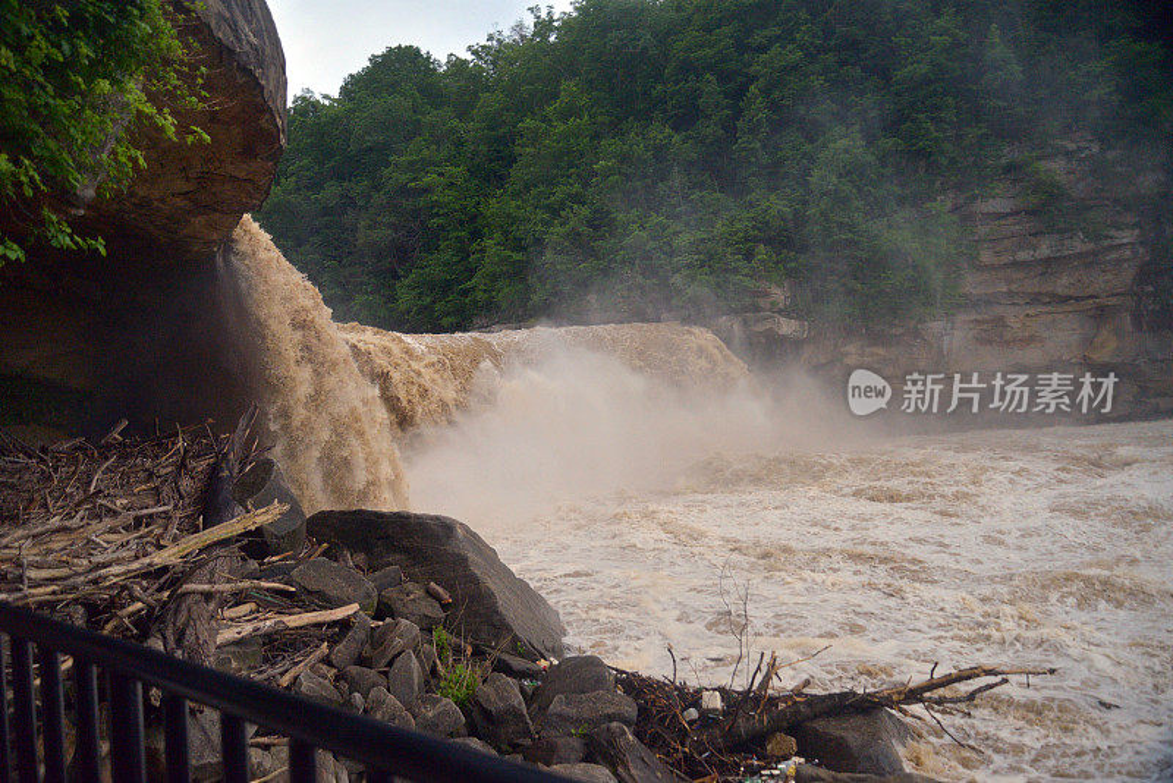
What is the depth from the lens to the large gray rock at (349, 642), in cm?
368.4
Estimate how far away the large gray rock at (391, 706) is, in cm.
321.1
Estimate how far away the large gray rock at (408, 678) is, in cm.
348.0
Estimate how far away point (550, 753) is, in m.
3.146
